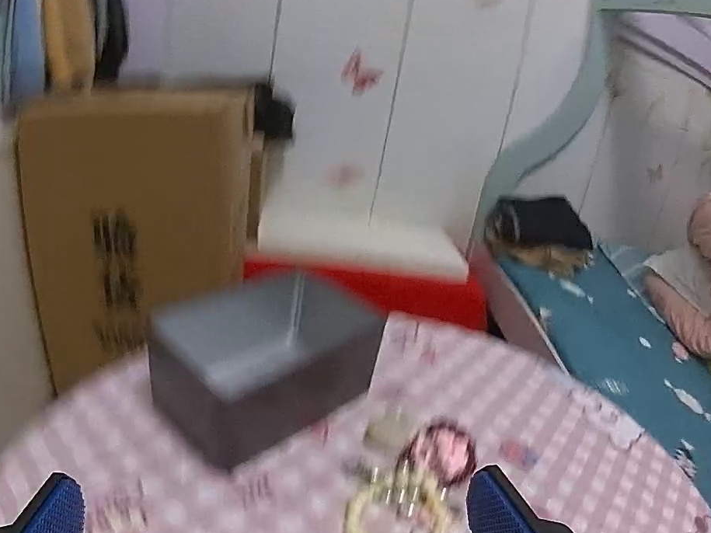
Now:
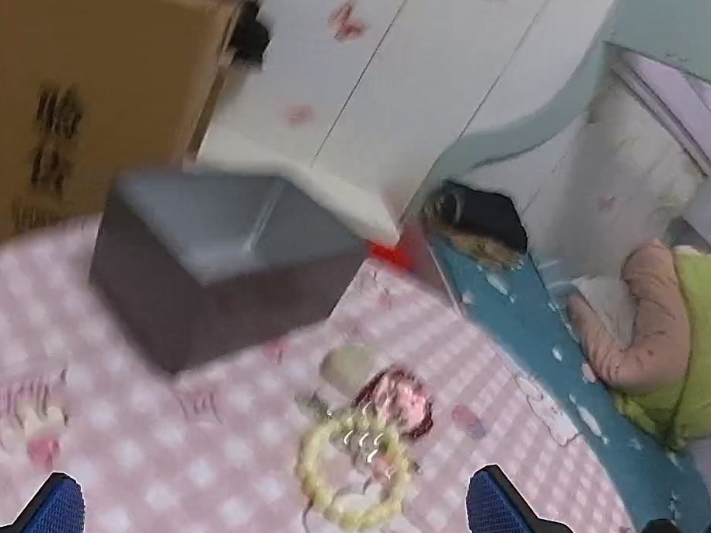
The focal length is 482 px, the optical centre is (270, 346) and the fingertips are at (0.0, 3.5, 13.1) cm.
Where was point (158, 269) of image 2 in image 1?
[194, 392]
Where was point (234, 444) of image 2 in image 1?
[286, 519]
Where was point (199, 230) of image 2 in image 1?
[230, 345]
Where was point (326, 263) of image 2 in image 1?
[355, 343]
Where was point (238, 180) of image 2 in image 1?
[272, 279]
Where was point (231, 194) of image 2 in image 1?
[263, 298]
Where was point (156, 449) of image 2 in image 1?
out of view
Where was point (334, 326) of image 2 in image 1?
[375, 395]
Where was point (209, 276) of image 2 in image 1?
[232, 392]
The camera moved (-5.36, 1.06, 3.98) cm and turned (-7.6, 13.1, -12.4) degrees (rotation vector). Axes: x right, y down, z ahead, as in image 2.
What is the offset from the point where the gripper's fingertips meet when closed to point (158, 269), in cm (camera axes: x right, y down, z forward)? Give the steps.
Match in image 1: (194, 392)
Lens distortion: small
Corrected for the turn = (194, 392) rotated by (7.6, -13.1, 12.4) degrees = (74, 298)
Parallax in x = 74 − 158 = -84 px
Pixels from centre = 74 − 270 = -196 px
Depth = (focal length × move right − pixels from centre × move ahead) ÷ parallax = (482 × (-5.36) − (-196) × 3.98) ÷ (-84) = (-2583.52 − (-780.08)) ÷ (-84) = -1803.44 ÷ (-84) = 21.5 cm
Right of the camera ≈ -5.1 cm
Down from the camera ≈ -3.5 cm
From the fingertips = (right, down, depth) − fingertips = (-5.1, -3.5, 21.5) − (0.0, 3.5, 13.1) = (-5.1, -7.0, 8.4) cm
Would the fingertips close on that exact spot? no
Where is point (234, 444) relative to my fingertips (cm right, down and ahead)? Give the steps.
Match in image 1: (286, 519)
Lens distortion: small
Corrected for the turn = (286, 519) rotated by (7.6, -13.1, 12.4) degrees = (146, 441)
Parallax in x = 146 − 234 = -88 px
Pixels from centre = 146 − 270 = -124 px
Depth = (focal length × move right − pixels from centre × move ahead) ÷ parallax = (482 × (-5.36) − (-124) × 3.98) ÷ (-88) = (-2583.52 − (-493.52)) ÷ (-88) = -2090 ÷ (-88) = 23.8 cm
Right of the camera = (x − centre x) × depth ÷ focal length = (234 − 270) × 23.8 ÷ 482 = -1.8 cm
Down from the camera = (y − centre y) × depth ÷ focal length = (444 − 346) × 23.8 ÷ 482 = 4.8 cm
From the fingertips = (right, down, depth) − fingertips = (-1.8, 4.8, 23.8) − (0.0, 3.5, 13.1) = (-1.8, 1.3, 10.7) cm
Would the fingertips close on that exact spot? no
